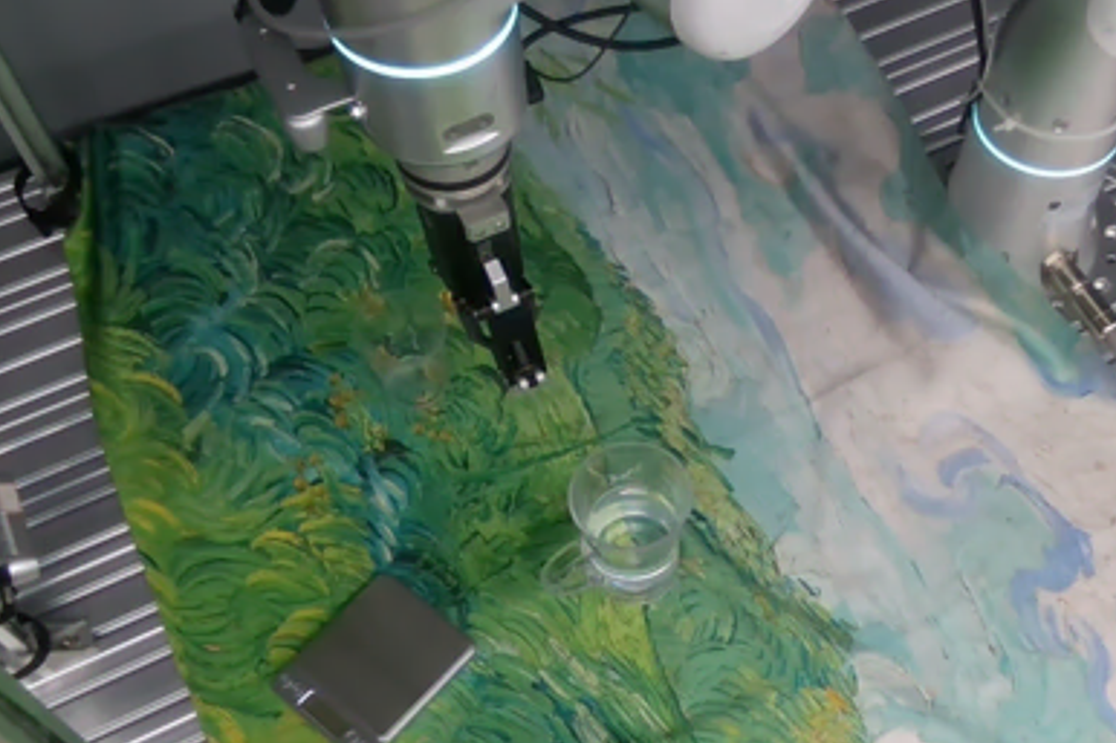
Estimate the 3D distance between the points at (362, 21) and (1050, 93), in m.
0.563
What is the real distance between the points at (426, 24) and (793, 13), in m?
0.180
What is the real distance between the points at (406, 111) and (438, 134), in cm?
2.2
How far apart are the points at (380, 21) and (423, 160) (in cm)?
10.1
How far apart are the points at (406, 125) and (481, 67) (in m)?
0.053
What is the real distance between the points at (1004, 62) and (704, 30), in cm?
46.9
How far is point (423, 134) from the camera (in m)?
0.719
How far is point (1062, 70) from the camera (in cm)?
98.7
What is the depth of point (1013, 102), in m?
1.038
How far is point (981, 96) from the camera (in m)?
1.080
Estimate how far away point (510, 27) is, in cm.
71.3
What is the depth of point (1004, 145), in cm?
107.6
